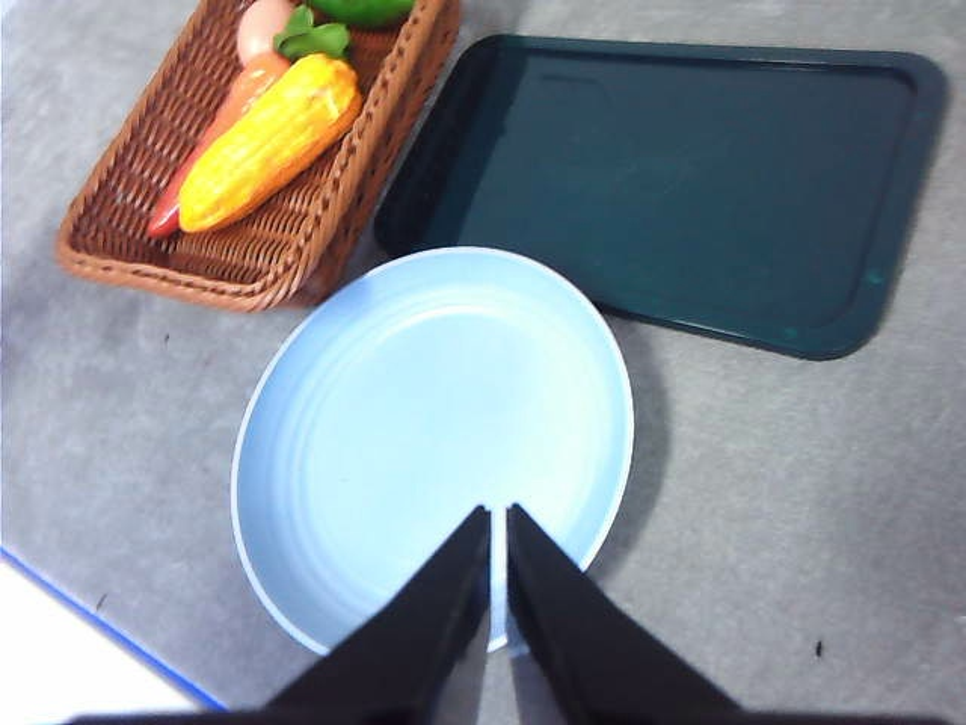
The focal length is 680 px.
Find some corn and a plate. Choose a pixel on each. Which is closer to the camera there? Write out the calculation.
Corn: pixel (304, 114), depth ≈ 39.7 cm
Plate: pixel (458, 381), depth ≈ 34.4 cm
Comparison: 34.4 < 39.7
Closer: plate
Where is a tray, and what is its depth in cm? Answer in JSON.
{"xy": [722, 192], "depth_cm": 33.0}
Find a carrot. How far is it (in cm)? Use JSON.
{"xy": [266, 67], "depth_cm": 43.2}
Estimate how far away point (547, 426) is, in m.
0.317
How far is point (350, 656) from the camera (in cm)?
7.3
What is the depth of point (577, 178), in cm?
36.5
